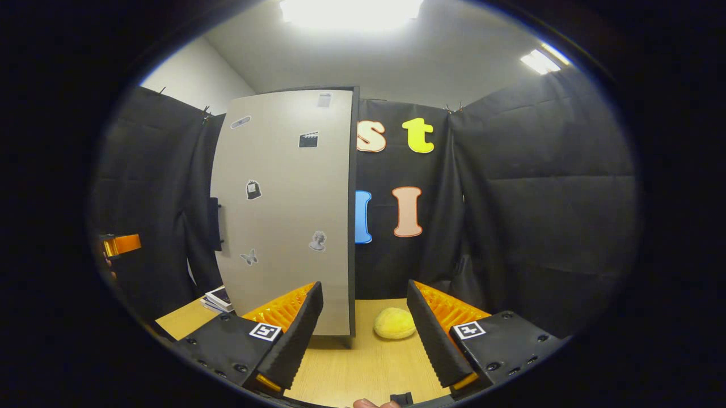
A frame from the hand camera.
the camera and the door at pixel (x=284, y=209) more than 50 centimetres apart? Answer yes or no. no
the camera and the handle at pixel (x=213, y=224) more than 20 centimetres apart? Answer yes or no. yes
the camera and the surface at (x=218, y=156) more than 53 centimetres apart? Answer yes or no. no
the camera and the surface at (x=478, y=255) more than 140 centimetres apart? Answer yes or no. no
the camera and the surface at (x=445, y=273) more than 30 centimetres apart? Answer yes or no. yes
